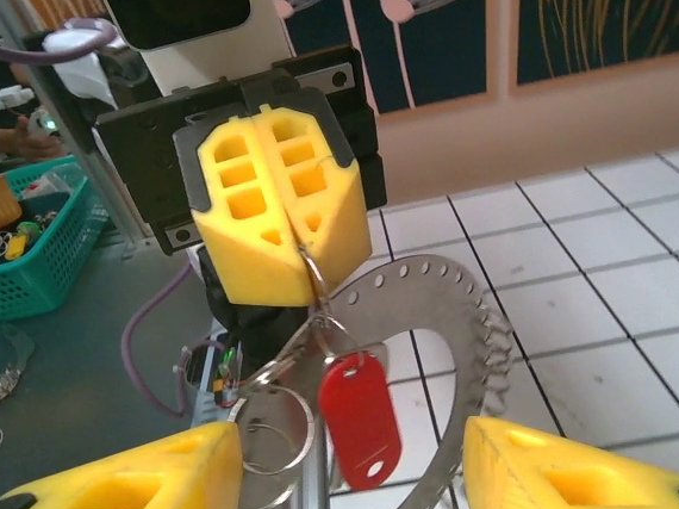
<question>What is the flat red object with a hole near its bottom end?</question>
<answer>It is a red plastic key tag.</answer>
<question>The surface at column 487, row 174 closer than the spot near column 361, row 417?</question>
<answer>No</answer>
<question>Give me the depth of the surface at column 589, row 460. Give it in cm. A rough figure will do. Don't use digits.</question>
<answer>Seven centimetres</answer>
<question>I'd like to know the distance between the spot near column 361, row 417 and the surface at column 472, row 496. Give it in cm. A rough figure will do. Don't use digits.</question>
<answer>Four centimetres</answer>
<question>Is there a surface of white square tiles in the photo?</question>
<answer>Yes, there are white square tiles with dark lines between them on the right.</answer>
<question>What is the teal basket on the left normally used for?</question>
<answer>Holding and storing small items.</answer>
